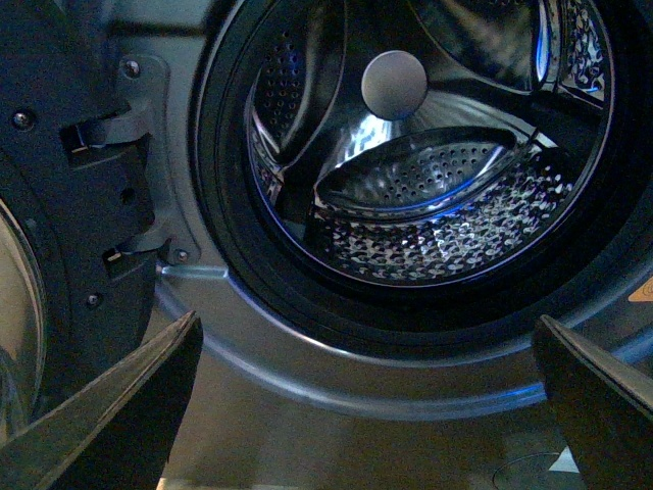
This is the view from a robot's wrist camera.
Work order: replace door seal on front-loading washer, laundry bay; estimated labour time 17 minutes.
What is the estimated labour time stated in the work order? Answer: The estimated labour time is 17 minutes.
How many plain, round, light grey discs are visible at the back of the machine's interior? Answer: There is one such disc.
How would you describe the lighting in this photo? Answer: Dim, with some bluish reflections.
Given point x=551, y=23 and point x=100, y=107, return the one farther from the camera. Answer: point x=551, y=23
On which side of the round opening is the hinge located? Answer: The hinge is to the left of the round opening.
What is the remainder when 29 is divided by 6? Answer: The remainder is 5.
